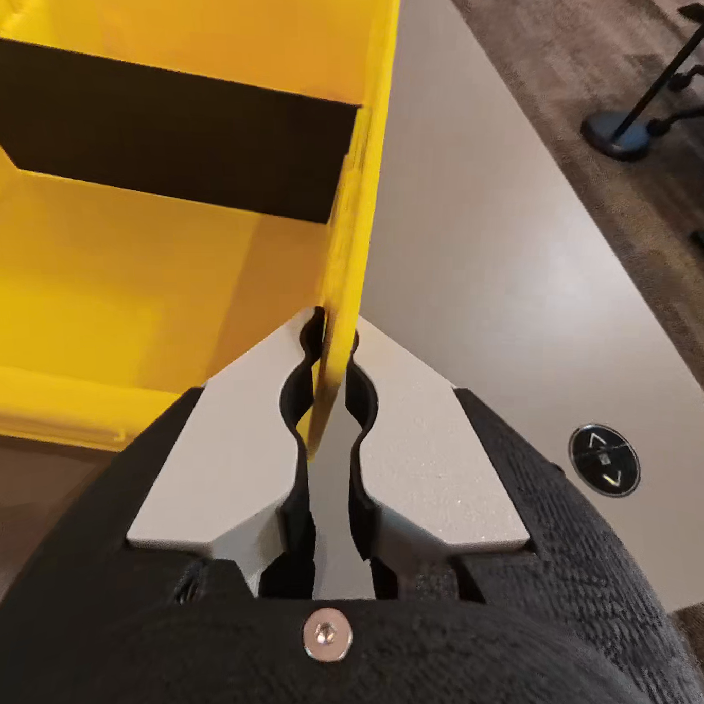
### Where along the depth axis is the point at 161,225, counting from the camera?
I'd estimate 221mm.

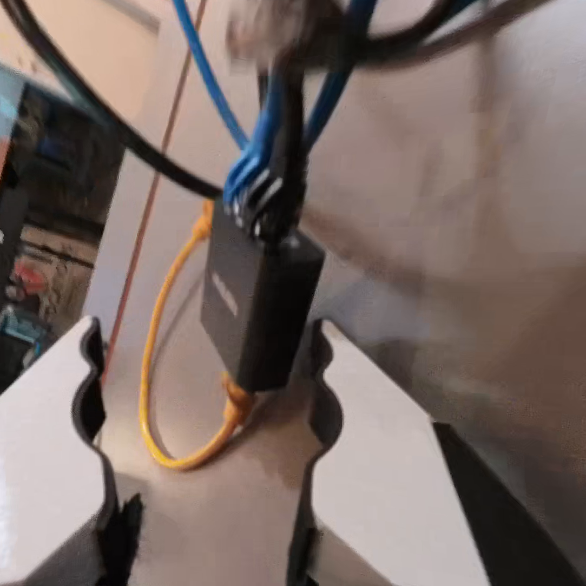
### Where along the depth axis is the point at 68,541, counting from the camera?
I'd estimate 55mm.

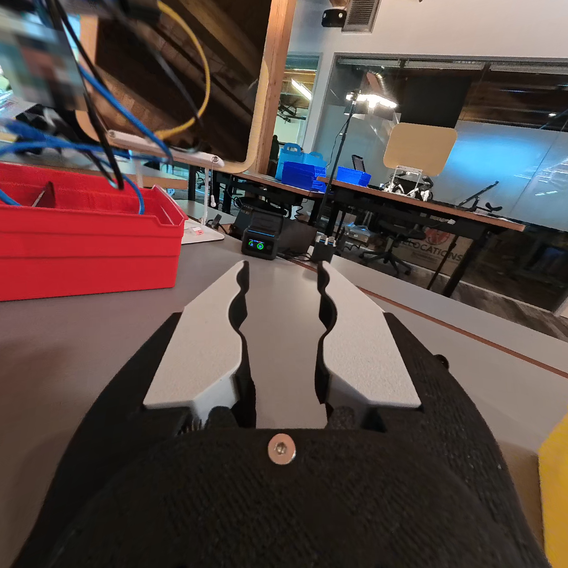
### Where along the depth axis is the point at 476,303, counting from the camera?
I'd estimate 2718mm.

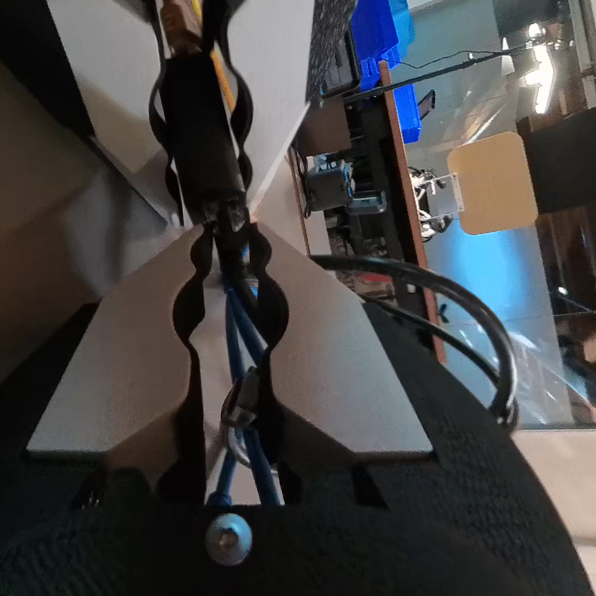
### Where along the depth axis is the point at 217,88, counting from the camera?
I'd estimate 127mm.

